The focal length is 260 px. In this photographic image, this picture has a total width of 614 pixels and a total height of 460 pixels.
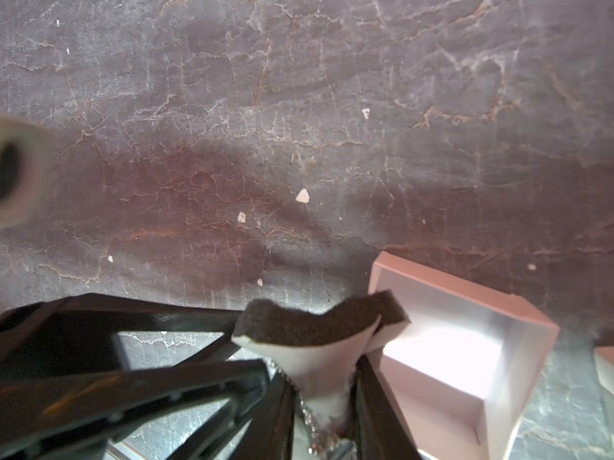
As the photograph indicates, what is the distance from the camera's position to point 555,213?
11.6 cm

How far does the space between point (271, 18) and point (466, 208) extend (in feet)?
0.53

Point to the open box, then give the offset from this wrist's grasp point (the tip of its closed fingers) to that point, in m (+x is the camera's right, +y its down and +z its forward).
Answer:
[430,398], offset (0.064, 0.039, 0.047)

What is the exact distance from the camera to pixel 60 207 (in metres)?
0.26

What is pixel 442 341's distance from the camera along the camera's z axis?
13.9cm

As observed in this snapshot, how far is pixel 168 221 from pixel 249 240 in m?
0.08

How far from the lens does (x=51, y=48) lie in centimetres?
25.5

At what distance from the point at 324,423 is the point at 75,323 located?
11.0 cm

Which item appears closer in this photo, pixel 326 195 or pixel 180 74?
pixel 326 195

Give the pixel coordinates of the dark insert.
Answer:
(316, 329)

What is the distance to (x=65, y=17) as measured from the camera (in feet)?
0.80

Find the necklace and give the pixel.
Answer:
[310,417]

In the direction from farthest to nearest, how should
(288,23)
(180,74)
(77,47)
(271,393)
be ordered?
(77,47), (180,74), (288,23), (271,393)

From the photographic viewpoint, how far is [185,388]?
85 millimetres

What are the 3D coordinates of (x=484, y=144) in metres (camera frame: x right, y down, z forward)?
(0.090, -0.040, 0.125)

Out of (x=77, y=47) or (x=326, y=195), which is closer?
(x=326, y=195)

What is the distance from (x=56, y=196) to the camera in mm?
264

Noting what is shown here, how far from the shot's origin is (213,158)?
19.0cm

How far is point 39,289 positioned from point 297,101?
327 millimetres

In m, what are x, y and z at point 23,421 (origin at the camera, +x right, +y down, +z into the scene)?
(-0.067, 0.043, 0.066)
